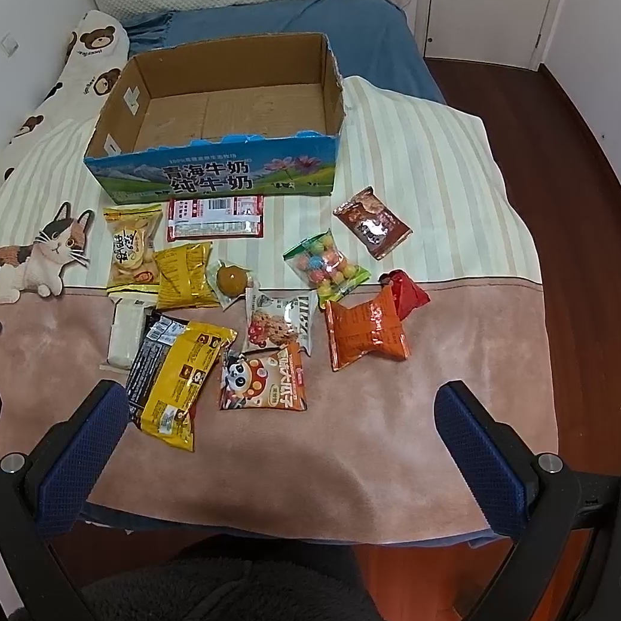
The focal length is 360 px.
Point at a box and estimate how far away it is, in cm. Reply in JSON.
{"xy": [245, 115], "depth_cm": 55.1}
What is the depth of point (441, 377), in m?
0.390
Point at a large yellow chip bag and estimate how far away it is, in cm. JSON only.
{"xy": [179, 352], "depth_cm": 41.7}
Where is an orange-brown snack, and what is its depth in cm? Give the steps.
Position in the image: (371, 326)
Opposite edges: (328, 333), (401, 321)
Size in the image = √((401 − 328)² + (333 − 321)²) = 74 px
Physical size ≈ 8.6 cm
Depth = focal length × physical size ÷ size in the image = 360 × 8.6 ÷ 74 = 41.8 cm
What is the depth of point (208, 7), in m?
1.503
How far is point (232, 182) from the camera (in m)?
0.461
